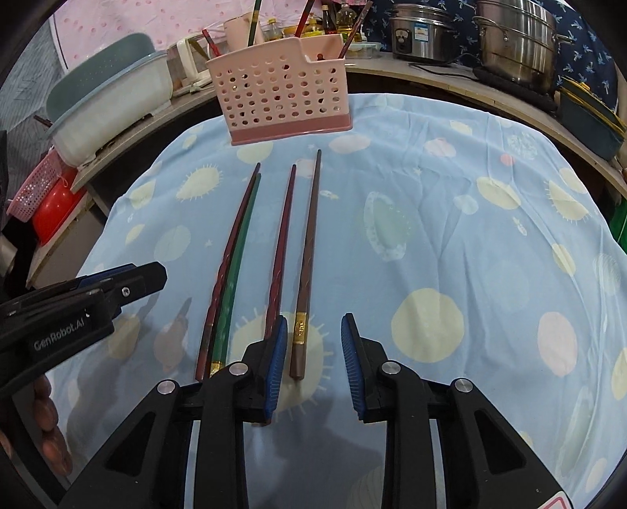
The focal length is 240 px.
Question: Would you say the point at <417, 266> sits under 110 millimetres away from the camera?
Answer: no

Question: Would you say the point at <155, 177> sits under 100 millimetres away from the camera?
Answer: no

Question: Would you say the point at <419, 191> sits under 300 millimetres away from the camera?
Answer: yes

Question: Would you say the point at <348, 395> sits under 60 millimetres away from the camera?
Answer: no

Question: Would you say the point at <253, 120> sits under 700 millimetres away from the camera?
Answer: yes

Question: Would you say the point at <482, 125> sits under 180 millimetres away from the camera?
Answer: no

